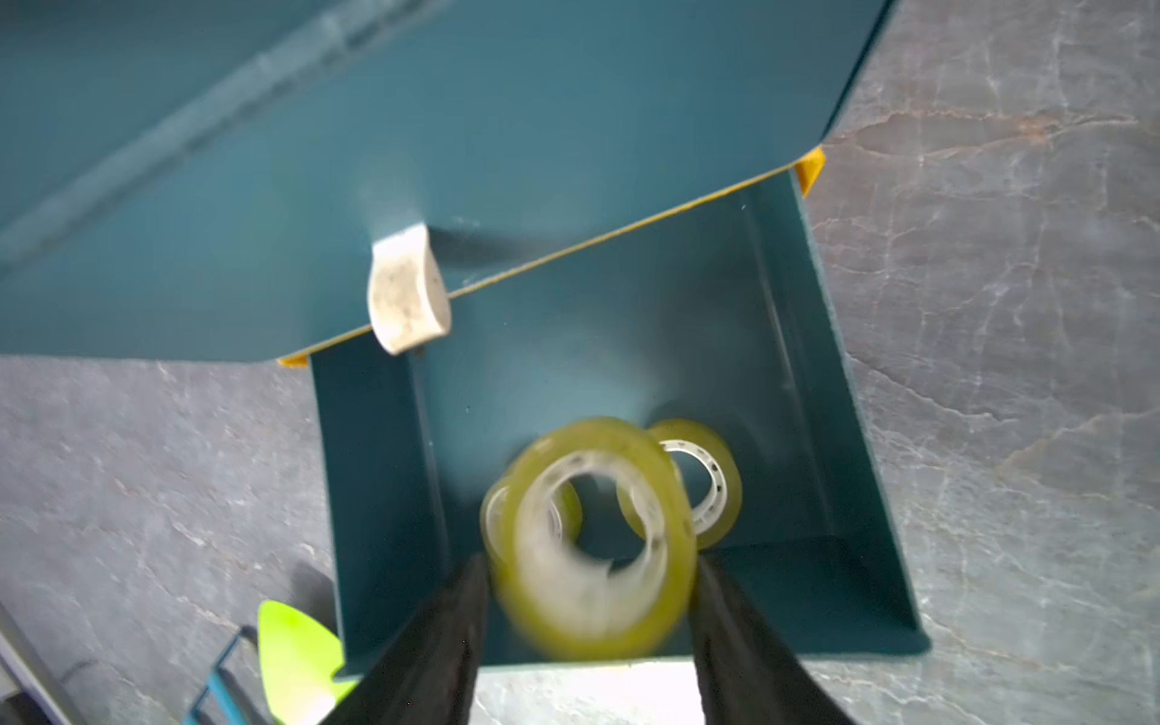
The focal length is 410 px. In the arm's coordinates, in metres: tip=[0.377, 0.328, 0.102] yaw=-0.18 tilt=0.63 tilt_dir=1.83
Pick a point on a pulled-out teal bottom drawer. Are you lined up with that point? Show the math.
Pulled-out teal bottom drawer: pixel (678, 321)
Going straight down, the gripper lands at: (644, 497)
Error right in the image ~ 0.016 m
Error up in the image ~ 0.072 m
Image right, in the arm's axes = (cos(yaw), sin(yaw)) = (cos(-0.18), sin(-0.18)) = (0.984, -0.179)
Image up, in the arm's axes = (-sin(yaw), cos(yaw)) = (0.179, 0.984)
Move = error right * image right + error up * image up = 0.016 * (0.984, -0.179) + 0.072 * (0.179, 0.984) = (0.029, 0.068) m
Goal = tip + move = (0.377, 0.328) + (0.029, 0.068) = (0.406, 0.396) m
Distance to move = sqrt(0.029**2 + 0.068**2) = 0.074 m
Lined up (within 0.02 m)? 0.074 >= 0.02, so no
